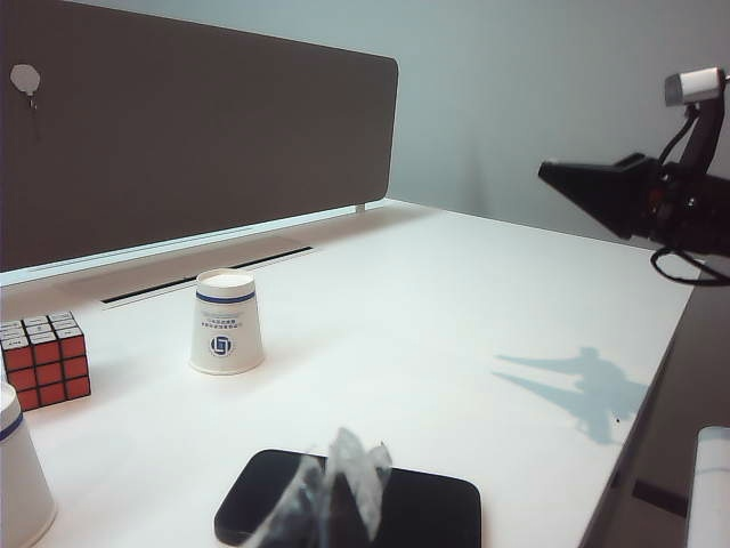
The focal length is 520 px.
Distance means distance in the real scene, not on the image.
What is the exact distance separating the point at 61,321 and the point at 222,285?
137 mm

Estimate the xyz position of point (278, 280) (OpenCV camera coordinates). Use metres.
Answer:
(-0.139, 0.007, 0.749)

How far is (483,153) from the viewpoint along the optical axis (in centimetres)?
138.4

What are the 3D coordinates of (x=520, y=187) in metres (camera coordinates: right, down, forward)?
(0.380, -0.228, 1.350)

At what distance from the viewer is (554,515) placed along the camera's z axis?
35.7 cm

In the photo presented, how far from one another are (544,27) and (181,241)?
966mm

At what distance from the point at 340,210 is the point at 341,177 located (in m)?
0.101

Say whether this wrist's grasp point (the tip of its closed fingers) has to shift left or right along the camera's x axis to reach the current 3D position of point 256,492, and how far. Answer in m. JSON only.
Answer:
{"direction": "left", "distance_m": 0.069}

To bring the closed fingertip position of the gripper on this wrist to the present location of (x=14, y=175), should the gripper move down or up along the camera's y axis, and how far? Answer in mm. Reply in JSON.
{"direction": "up", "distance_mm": 159}

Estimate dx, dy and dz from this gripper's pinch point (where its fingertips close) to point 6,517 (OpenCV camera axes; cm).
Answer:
(-19.9, 9.9, 19.5)

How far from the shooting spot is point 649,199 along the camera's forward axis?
1.251 feet

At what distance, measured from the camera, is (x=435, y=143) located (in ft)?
4.745

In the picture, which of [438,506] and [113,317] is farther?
[113,317]

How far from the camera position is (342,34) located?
1.476 metres

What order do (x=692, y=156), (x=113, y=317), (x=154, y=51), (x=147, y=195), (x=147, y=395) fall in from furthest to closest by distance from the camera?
1. (x=147, y=195)
2. (x=154, y=51)
3. (x=113, y=317)
4. (x=147, y=395)
5. (x=692, y=156)

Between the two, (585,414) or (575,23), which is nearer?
(585,414)

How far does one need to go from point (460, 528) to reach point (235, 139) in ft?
2.379

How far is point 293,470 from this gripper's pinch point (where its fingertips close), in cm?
29.1

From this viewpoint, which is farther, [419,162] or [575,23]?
[419,162]

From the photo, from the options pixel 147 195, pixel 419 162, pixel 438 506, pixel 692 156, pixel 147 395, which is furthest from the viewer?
pixel 419 162

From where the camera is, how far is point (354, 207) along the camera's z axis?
122.2 cm

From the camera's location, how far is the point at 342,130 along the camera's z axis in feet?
3.544

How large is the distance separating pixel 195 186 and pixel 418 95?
80.9cm

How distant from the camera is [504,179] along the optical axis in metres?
1.368

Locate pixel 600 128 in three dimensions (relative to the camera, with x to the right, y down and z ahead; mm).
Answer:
(528, -344, 1217)

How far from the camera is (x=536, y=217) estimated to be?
1.345 metres

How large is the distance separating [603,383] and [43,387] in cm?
51.7
